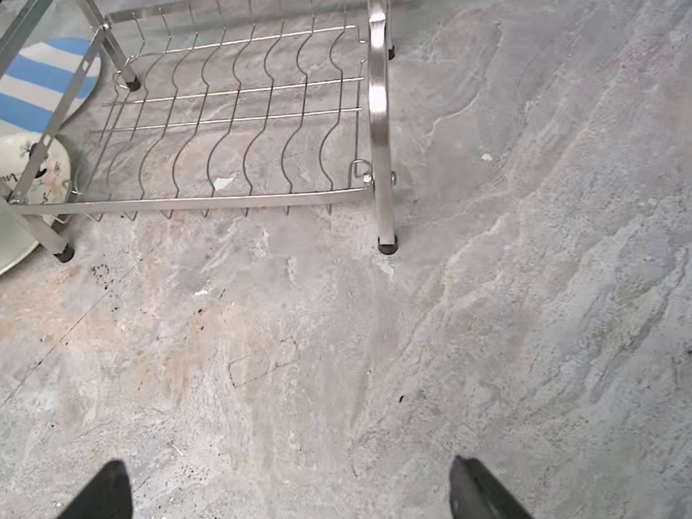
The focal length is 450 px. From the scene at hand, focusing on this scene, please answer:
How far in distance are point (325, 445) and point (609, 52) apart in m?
0.425

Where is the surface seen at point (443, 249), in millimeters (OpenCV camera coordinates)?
(75, -9, 377)

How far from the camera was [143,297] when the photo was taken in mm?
384

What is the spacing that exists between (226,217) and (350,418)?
200 millimetres

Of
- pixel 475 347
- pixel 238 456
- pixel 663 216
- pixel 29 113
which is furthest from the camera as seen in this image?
pixel 29 113

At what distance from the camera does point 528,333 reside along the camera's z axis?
339 millimetres

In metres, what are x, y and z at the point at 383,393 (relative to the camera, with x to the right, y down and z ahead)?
(0.023, 0.086, 0.329)

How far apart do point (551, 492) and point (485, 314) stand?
0.351 ft

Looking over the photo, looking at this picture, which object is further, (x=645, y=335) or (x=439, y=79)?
(x=439, y=79)

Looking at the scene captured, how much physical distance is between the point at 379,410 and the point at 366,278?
0.095 m

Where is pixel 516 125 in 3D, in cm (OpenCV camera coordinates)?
(15.1, -11.5, 42.9)

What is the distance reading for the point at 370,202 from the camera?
0.406 m

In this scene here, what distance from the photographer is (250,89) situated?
493 mm

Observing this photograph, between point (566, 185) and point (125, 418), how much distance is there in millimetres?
388

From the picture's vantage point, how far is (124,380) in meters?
0.349

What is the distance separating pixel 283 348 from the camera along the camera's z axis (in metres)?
0.350

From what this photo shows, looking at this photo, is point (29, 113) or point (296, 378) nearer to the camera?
point (296, 378)

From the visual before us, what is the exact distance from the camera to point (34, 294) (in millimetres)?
396

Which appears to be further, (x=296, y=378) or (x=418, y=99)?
(x=418, y=99)

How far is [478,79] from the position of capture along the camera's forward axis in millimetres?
461

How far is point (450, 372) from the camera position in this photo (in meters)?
0.332

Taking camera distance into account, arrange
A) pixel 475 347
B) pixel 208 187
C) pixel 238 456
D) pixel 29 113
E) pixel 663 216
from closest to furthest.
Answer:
1. pixel 238 456
2. pixel 475 347
3. pixel 663 216
4. pixel 208 187
5. pixel 29 113
